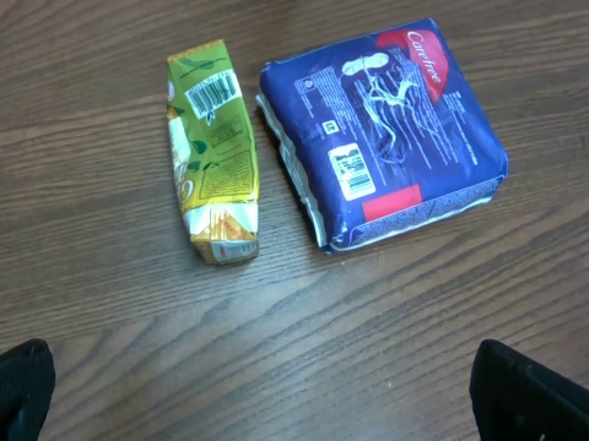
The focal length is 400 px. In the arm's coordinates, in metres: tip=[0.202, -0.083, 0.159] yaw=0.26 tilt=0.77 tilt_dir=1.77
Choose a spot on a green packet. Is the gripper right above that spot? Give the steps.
Green packet: at (211, 134)
Spot straight below the gripper: (236, 353)
Gap right in the picture ≈ -0.019 m
Gap up in the picture ≈ 0.126 m
Picture right, in the arm's axes = (cos(yaw), sin(yaw)) = (cos(0.26), sin(0.26)) = (0.966, 0.257)
Picture up, in the arm's axes = (-sin(yaw), cos(yaw)) = (-0.257, 0.966)
Move = gap right * picture right + gap up * picture up = -0.019 * (0.966, 0.257) + 0.126 * (-0.257, 0.966) = (-0.051, 0.117) m
Target = tip + move = (0.202, -0.083) + (-0.051, 0.117) = (0.151, 0.034) m
Distance to move = sqrt((-0.051)^2 + 0.117^2) = 0.128 m
Lined up (within 0.02 m)? 0.128 >= 0.02, so no
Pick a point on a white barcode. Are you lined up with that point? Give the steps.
White barcode: at (347, 161)
Spot straight below the gripper: (236, 353)
Gap right in the picture ≈ 0.061 m
Gap up in the picture ≈ 0.110 m
Picture right, in the arm's axes = (cos(yaw), sin(yaw)) = (cos(0.26), sin(0.26)) = (0.966, 0.257)
Picture up, in the arm's axes = (-sin(yaw), cos(yaw)) = (-0.257, 0.966)
Move = gap right * picture right + gap up * picture up = 0.061 * (0.966, 0.257) + 0.110 * (-0.257, 0.966) = (0.031, 0.122) m
Target = tip + move = (0.202, -0.083) + (0.031, 0.122) = (0.233, 0.039) m
Distance to move = sqrt(0.031^2 + 0.122^2) = 0.126 m
Lined up (within 0.02 m)? 0.126 >= 0.02, so no
